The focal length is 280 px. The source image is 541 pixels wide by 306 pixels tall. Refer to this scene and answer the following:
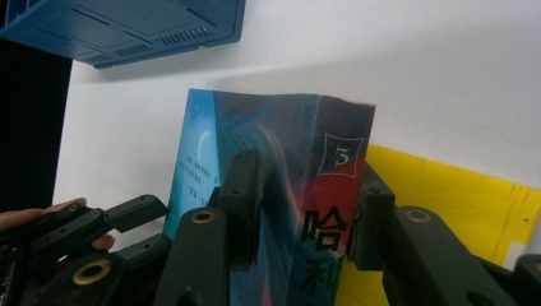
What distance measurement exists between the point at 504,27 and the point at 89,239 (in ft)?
0.86

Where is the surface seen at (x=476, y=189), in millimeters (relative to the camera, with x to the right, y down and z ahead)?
(79, 13, 104)

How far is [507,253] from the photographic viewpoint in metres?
0.10

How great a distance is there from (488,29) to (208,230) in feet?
0.46

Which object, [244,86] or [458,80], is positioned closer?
[458,80]

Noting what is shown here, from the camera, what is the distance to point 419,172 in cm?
11.5

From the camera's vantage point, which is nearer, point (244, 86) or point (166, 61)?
point (244, 86)

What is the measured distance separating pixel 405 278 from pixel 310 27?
0.499ft

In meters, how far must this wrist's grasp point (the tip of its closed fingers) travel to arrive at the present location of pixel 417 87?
0.08

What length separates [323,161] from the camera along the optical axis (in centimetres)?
7.0

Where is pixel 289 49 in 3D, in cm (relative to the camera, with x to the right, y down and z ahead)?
(1.3, -6.8, 18.0)

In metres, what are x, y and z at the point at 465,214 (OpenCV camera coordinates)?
(0.075, 0.023, 0.106)

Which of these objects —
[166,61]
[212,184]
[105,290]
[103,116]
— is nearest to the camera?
[105,290]

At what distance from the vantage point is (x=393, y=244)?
0.226ft

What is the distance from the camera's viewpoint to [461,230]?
10.6 centimetres

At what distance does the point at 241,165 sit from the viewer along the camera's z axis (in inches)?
3.49

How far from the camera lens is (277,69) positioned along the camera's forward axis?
0.18 m

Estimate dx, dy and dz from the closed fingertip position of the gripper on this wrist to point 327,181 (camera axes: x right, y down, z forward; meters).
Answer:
(0.006, -0.001, -0.041)

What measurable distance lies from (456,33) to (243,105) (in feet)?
0.34

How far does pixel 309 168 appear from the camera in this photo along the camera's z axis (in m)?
0.07

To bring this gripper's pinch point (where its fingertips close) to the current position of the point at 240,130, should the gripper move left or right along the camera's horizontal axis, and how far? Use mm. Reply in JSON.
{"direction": "left", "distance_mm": 22}

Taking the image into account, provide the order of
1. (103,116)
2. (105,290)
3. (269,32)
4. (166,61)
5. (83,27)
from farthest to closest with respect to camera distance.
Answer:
(103,116)
(166,61)
(83,27)
(269,32)
(105,290)

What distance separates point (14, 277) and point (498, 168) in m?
0.27

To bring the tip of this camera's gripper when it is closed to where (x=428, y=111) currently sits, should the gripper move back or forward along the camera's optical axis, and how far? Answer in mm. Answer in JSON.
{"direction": "forward", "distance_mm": 18}

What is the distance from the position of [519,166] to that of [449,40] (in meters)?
0.06

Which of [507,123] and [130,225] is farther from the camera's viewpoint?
[130,225]

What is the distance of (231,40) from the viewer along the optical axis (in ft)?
0.68
